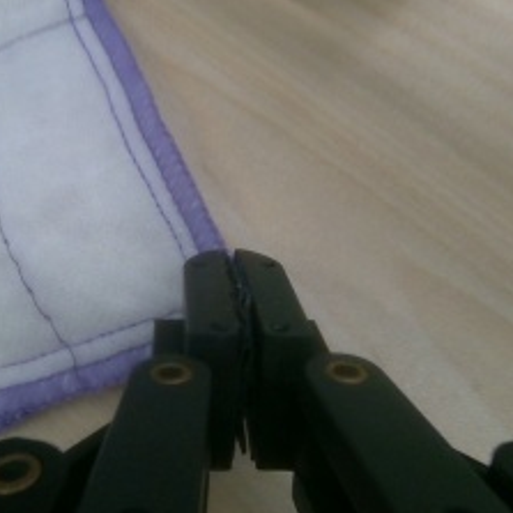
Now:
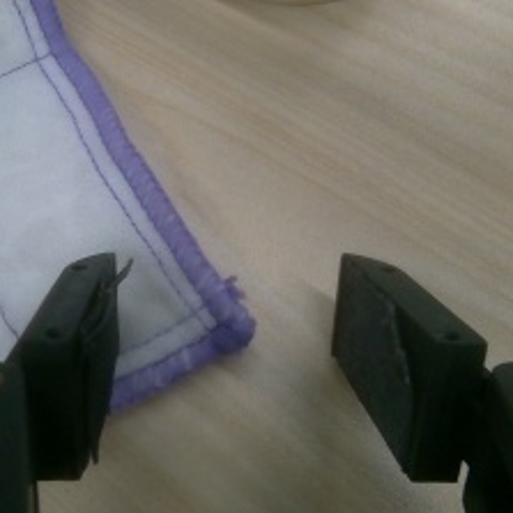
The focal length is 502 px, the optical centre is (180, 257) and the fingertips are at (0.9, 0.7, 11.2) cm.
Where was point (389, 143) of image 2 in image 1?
[411, 135]
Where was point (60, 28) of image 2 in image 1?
out of view
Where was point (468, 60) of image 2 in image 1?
[496, 60]
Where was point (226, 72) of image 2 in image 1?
[257, 50]
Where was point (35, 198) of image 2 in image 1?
[61, 164]
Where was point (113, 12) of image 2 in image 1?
out of view
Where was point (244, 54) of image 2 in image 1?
[277, 33]
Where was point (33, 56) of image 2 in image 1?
[67, 15]
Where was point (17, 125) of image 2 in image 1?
[48, 88]
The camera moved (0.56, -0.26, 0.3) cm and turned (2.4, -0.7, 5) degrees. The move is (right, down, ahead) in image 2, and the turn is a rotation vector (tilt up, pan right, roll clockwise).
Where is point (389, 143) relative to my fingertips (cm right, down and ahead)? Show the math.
Same point in image 1: (411, 135)
Lens distortion: small
With the camera's turn undone = (411, 135) rotated by (-2.4, 0.7, -5) degrees = (406, 137)
Shift in x = 406 - 389 = 17 px
Pixels from centre = 406 - 180 = 226 px
Depth = (focal length · move right - pixels from centre · move ahead) / shift = (502 · 0.56 - 226 · 0.3) / 17 = (281.12 - 67.8) / 17 = 213.32 / 17 = 12.5 cm
Right of the camera = (x - centre x) · depth / focal length = (389 - 180) · 12.5 / 502 = 5.2 cm
Down from the camera = (y - centre y) · depth / focal length = (143 - 257) · 12.5 / 502 = -2.8 cm
From the fingertips = (right, down, depth) - fingertips = (5.2, -2.8, 12.5) - (0.9, 0.7, 11.2) = (4.3, -3.5, 1.3) cm
Would closing now pinch that exact spot? no
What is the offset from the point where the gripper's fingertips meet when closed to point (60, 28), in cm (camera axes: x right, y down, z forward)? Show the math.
Same point in image 1: out of view, so can't triangulate
Depth by eye ≈ 14.7 cm
Right of the camera = (x - centre x) · depth / focal length = (60 - 180) · 14.7 / 502 = -3.5 cm
Down from the camera = (y - centre y) · depth / focal length = (28 - 257) · 14.7 / 502 = -6.7 cm
From the fingertips = (right, down, depth) - fingertips = (-3.5, -6.7, 14.7) - (0.9, 0.7, 11.2) = (-4.4, -7.4, 3.5) cm
Would closing now pinch that exact spot? no
